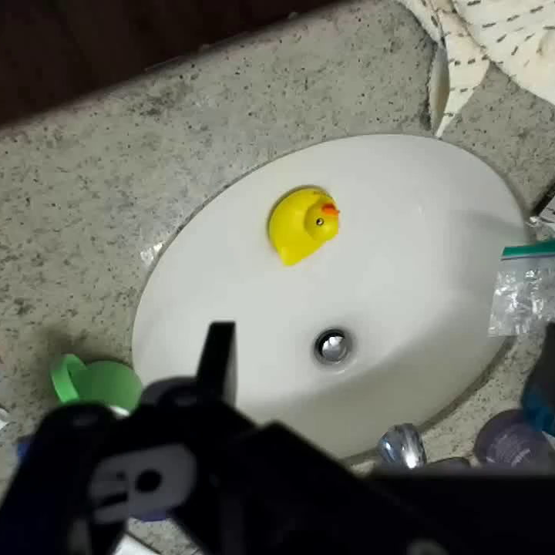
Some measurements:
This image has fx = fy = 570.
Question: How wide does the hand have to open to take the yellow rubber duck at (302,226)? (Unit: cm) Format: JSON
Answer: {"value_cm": 6.9}

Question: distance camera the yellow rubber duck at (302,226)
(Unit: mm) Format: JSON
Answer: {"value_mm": 525}

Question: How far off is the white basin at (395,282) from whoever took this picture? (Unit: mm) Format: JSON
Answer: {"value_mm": 591}

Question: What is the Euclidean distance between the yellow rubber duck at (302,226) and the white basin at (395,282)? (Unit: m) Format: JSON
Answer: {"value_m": 0.130}

